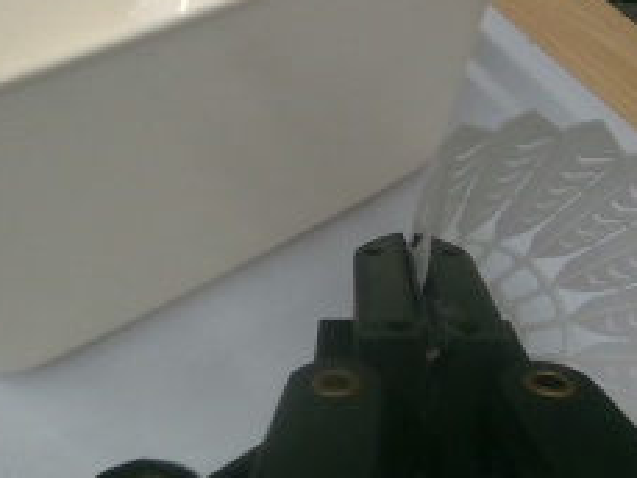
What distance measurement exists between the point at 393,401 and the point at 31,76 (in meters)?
0.108

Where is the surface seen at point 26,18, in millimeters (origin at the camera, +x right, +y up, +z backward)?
(-147, 111, -313)

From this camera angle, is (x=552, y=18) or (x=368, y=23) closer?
(x=368, y=23)

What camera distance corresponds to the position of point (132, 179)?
0.181 meters

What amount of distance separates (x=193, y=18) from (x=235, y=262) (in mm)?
130

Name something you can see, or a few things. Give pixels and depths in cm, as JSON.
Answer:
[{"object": "bin wall", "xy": [107, 184], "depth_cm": 17.7}]

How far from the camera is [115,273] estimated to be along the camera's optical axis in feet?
0.715

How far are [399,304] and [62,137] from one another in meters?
0.106

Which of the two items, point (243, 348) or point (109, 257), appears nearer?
point (109, 257)

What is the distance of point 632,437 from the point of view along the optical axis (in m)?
0.060

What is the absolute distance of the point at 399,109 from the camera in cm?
23.9

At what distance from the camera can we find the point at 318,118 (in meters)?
0.210

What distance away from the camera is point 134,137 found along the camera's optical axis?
16.8cm

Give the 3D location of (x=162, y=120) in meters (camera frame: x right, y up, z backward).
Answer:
(-0.042, 0.032, -0.169)

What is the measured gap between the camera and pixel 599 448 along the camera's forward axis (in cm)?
5.9

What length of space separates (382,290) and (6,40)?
11.73 inches

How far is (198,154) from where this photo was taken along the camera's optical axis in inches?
7.46
